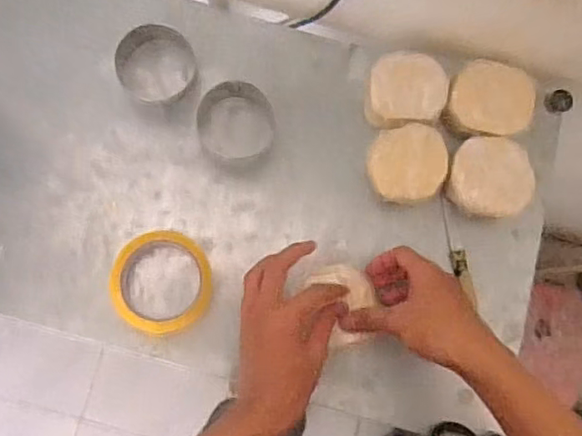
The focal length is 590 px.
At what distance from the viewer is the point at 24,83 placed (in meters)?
0.611

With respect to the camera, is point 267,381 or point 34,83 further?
point 34,83

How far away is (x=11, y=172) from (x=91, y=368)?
0.804 m

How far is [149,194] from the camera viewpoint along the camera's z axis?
62.1 centimetres

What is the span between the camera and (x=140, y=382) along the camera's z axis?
1.349m

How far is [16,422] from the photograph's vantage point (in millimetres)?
1299

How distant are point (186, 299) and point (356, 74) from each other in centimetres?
30.4

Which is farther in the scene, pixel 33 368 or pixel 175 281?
pixel 33 368

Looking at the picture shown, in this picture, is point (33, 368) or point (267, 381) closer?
point (267, 381)

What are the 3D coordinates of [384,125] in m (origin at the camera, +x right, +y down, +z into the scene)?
(0.098, -0.099, 0.623)

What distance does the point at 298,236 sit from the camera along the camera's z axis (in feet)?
2.047

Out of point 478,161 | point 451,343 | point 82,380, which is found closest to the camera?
point 451,343

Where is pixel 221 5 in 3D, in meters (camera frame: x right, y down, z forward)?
(-0.082, -0.250, 0.673)

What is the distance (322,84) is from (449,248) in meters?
0.222

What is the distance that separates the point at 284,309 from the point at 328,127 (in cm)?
22.3

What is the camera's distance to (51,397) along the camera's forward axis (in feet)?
4.259

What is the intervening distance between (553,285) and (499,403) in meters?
0.827

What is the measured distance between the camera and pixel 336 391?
0.599 meters

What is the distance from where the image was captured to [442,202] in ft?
2.098

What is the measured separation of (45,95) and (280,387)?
39.1cm

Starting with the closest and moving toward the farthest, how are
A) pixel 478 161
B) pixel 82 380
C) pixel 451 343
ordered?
pixel 451 343
pixel 478 161
pixel 82 380

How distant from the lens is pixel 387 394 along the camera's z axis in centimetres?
62.4

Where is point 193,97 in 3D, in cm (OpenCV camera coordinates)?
(-10.6, -13.0, 62.1)
